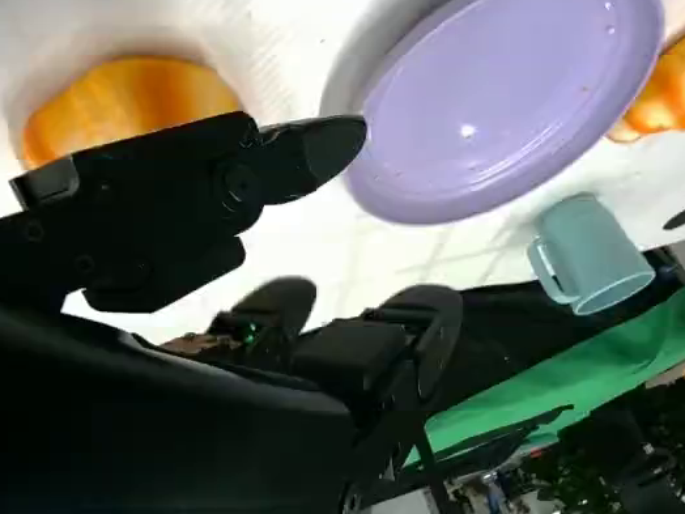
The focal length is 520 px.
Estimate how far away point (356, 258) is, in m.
0.445
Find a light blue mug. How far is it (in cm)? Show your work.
Position in the image: (582, 245)
Edges: (548, 209), (616, 304)
Size in the image = sqrt((616 - 548)**2 + (304 - 209)**2) = 117 px
True size ~ 11.2 cm
Distance from the camera = focal length * true size / size in the image = 520 * 11.2 / 117 = 49.8 cm
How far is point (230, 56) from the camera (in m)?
0.232
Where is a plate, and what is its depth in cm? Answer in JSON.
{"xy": [515, 76], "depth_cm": 30.7}
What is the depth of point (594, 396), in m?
1.141
